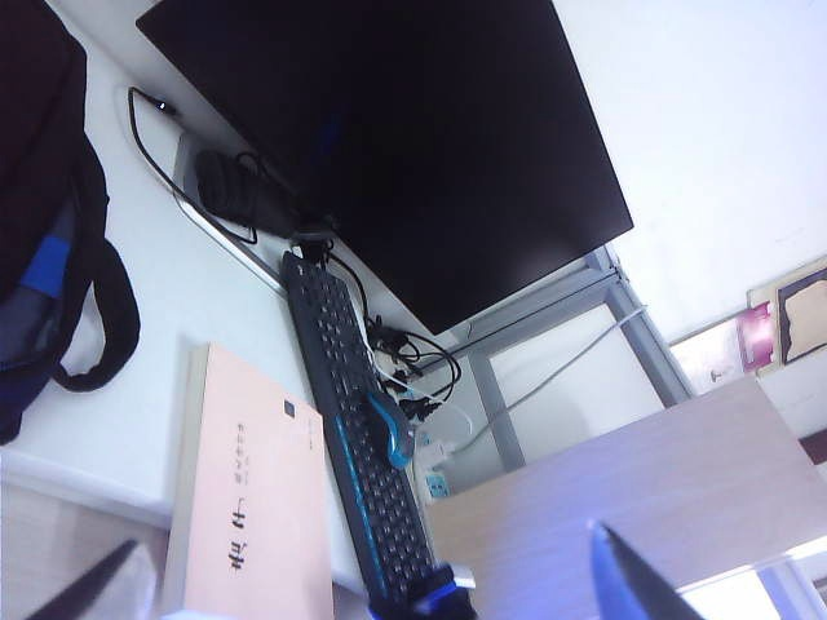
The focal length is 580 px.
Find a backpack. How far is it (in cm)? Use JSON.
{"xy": [56, 251], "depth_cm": 33.6}
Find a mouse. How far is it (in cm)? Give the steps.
Pixel: (392, 432)
Edge pixels: (386, 394), (398, 468)
Apparent size = sqrt((398 - 386)^2 + (468 - 394)^2) = 75 px
True size: about 8.6 cm
Distance = focal length * true size / apparent size = 580 * 8.6 / 75 = 66.5 cm
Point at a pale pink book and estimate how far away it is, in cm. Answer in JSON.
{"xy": [248, 558], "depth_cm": 41.7}
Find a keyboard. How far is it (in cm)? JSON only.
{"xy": [394, 556], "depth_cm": 60.7}
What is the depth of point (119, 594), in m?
0.085
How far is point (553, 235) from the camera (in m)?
0.770
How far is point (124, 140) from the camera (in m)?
0.553
